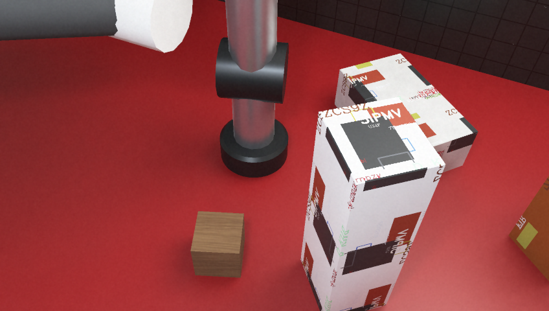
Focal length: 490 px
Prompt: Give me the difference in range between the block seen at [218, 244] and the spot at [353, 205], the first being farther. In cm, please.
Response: 14.0

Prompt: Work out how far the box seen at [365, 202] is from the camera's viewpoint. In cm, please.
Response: 33.4

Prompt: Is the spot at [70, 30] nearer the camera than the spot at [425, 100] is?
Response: Yes.

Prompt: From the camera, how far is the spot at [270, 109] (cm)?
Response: 54.0

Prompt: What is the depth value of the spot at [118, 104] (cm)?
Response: 67.1

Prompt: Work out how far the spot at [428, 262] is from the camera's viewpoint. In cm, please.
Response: 51.8

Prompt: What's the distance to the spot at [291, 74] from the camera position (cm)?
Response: 72.5

